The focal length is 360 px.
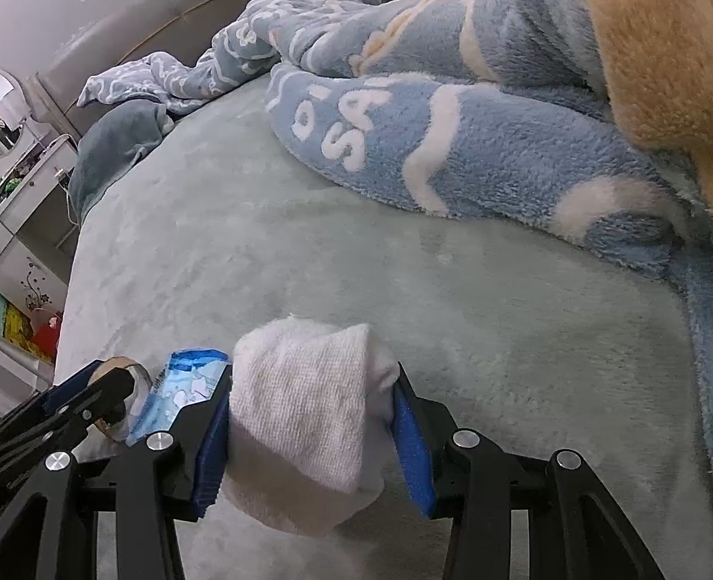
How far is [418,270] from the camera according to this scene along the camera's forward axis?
190 mm

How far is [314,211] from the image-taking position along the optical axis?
0.261 m

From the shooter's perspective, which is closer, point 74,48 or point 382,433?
point 382,433

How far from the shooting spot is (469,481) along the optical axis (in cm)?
6.5

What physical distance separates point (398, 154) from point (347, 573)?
0.210 meters

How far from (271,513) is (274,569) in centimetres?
5.3

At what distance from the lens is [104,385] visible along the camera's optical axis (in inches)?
6.22

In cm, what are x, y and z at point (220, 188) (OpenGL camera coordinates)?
(-15.2, 11.4, -37.4)

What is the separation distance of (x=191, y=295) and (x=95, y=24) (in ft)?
5.824

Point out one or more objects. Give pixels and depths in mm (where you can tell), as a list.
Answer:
- packet (191, 387): 182 mm
- roll (140, 392)
- white cloth wad (308, 428): 93 mm

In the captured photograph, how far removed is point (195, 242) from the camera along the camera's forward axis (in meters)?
0.315

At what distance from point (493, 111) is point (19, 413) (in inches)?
13.21

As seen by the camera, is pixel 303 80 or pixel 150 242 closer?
pixel 303 80

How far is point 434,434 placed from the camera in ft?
0.270

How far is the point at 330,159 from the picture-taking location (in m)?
0.253

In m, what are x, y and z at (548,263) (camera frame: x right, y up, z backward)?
(0.093, 0.012, -0.155)

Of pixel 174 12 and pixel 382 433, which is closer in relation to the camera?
pixel 382 433

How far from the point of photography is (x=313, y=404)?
0.096 m
